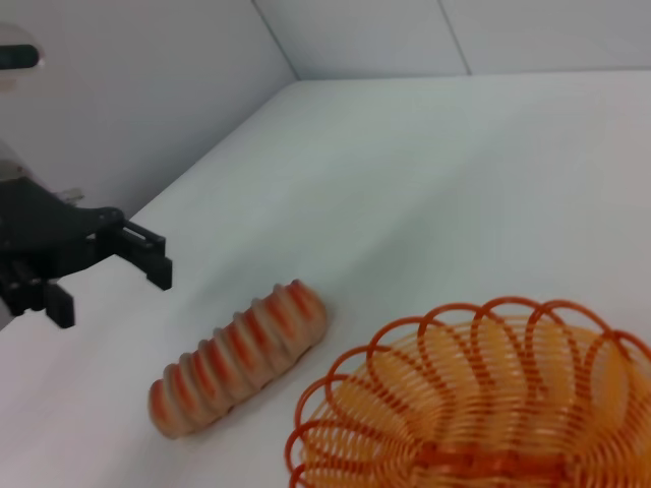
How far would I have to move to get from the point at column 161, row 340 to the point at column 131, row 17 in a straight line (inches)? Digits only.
20.0
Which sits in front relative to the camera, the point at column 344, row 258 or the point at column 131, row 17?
point at column 344, row 258
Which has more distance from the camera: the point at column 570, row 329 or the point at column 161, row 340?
point at column 161, row 340
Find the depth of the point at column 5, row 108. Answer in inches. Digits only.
32.1
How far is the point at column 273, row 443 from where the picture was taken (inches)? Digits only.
15.5
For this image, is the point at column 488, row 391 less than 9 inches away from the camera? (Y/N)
N
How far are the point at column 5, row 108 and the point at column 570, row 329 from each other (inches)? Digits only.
30.9
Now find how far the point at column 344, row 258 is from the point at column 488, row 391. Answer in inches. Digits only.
8.6
